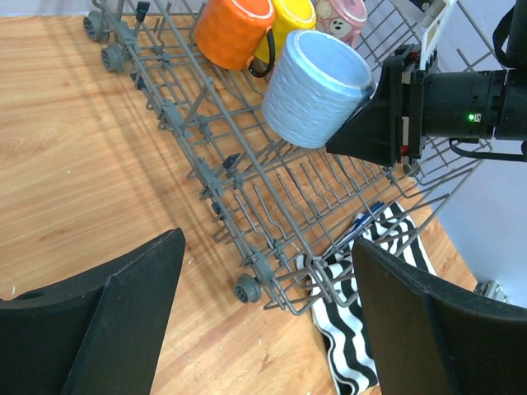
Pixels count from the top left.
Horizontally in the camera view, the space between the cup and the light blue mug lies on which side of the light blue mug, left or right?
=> Left.
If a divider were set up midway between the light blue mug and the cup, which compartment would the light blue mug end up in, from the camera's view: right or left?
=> Right.
